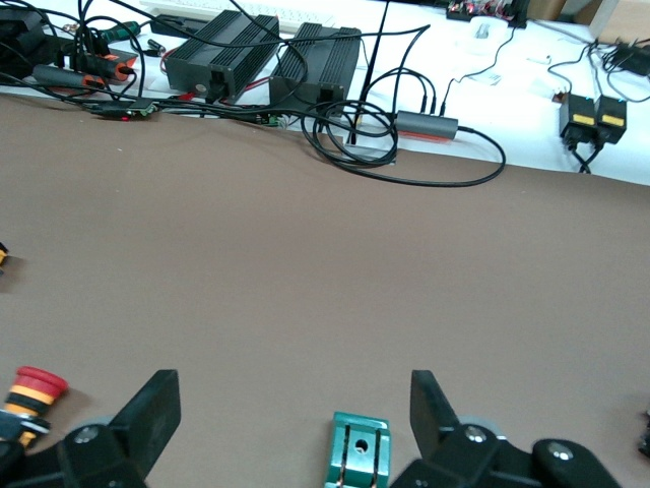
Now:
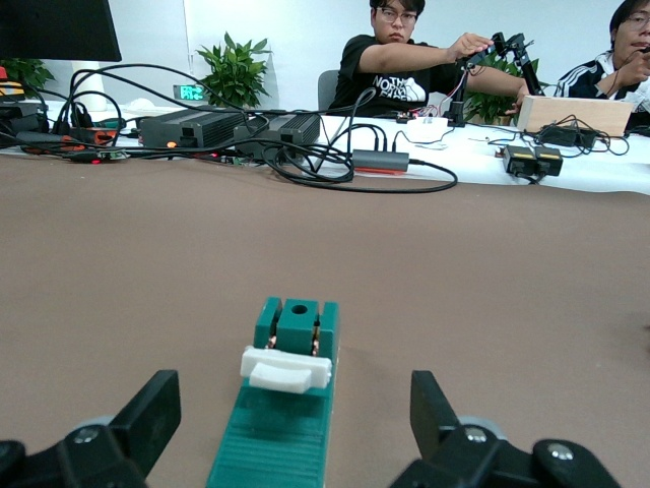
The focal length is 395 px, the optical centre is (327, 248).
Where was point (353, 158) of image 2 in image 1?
[398, 121]
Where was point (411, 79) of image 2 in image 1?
out of view
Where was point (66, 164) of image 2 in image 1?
[96, 120]
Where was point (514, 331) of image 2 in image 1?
[527, 414]
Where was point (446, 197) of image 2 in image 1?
[489, 194]
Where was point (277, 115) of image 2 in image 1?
[313, 41]
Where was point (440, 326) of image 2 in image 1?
[465, 406]
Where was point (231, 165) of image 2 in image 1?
[267, 127]
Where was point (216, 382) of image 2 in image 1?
[289, 468]
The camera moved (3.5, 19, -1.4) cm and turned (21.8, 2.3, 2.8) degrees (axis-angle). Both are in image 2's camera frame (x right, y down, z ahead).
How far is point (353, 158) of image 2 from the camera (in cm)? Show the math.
Match in image 1: (398, 121)
Lens distortion: small
Without the rotation = (398, 121) rotated by (-21.8, -2.3, -2.8) degrees = (376, 273)
Parallax in y = 273 - 158 = 115 px
Pixels from centre = 273 - 248 = 25 px
Depth = (focal length * move down - pixels from centre * move ahead) / parallax = (395 * 19 - 25 * (-1.4)) / 115 = (7505 - (-35)) / 115 = 7540 / 115 = 65.6 cm
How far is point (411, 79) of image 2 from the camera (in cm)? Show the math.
Match in image 1: out of view, so can't triangulate
Depth by eye ≈ 166.0 cm
